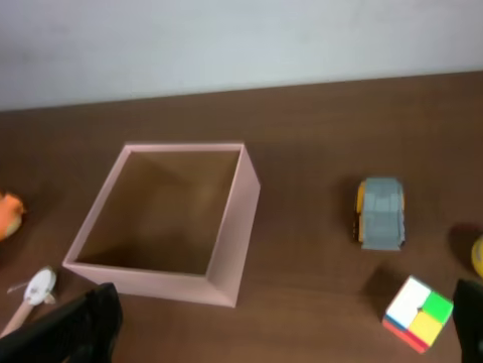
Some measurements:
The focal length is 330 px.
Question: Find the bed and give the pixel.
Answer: I can't see the bed here.

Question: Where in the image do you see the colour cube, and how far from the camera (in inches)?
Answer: <419, 312>, 13.1 inches

